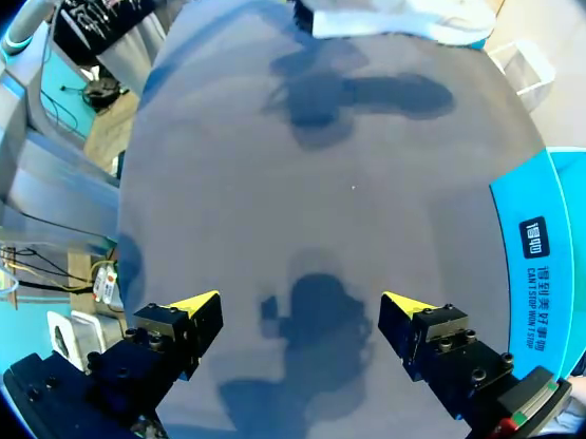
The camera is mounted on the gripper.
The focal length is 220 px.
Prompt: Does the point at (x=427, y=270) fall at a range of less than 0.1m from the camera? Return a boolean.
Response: false

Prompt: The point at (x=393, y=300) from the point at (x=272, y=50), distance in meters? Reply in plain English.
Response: Measured in 3D, the distance from the point at (x=393, y=300) to the point at (x=272, y=50) is 0.475m.

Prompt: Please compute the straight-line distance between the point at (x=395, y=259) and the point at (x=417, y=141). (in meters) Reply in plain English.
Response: distance from the point at (x=395, y=259) to the point at (x=417, y=141) is roughly 0.181m

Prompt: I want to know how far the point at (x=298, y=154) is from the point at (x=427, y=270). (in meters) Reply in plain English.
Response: Measured in 3D, the distance from the point at (x=298, y=154) to the point at (x=427, y=270) is 0.237m.

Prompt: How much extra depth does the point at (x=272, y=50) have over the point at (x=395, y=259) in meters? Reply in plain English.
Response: The camera's distance to the point at (x=272, y=50) is greater than its distance to the point at (x=395, y=259) by 0.100m.

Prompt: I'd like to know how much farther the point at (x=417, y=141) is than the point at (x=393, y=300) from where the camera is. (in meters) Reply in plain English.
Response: The point at (x=417, y=141) is farther from the camera than the point at (x=393, y=300) by 0.190m.

